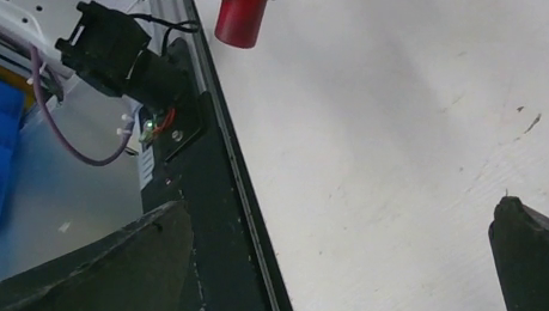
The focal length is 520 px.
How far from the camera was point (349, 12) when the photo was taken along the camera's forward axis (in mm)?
526

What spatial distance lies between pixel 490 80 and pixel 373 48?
0.132m

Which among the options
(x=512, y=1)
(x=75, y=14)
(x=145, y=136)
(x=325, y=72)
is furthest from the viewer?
(x=145, y=136)

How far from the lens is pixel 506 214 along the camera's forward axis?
13.0 centimetres

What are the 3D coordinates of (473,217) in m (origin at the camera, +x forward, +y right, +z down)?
(0.345, 0.138, 0.043)

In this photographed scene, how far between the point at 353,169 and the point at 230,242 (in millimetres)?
145

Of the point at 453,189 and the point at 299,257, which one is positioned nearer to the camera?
the point at 453,189

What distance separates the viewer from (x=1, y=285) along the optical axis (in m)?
0.095

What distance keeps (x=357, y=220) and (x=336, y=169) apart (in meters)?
0.056

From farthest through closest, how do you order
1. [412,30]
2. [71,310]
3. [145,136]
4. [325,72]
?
1. [145,136]
2. [325,72]
3. [412,30]
4. [71,310]

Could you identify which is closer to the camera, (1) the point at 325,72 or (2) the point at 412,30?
(2) the point at 412,30

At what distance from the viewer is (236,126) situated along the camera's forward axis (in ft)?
1.882

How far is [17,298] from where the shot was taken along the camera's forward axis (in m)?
0.085

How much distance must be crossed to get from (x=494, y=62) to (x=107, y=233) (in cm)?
49.6

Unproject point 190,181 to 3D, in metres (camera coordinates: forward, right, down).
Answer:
(0.586, -0.090, 0.028)

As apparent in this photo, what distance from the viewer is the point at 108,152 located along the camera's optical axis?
751 millimetres

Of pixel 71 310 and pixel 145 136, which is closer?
pixel 71 310

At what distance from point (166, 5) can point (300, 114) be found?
37.4 cm

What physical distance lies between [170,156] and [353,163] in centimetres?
26.9

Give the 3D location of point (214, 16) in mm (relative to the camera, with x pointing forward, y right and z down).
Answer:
(714, -78, -189)

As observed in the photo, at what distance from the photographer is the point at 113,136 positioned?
0.761m

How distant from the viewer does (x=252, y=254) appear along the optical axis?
1.563 feet

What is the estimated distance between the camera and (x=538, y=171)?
32.5 centimetres
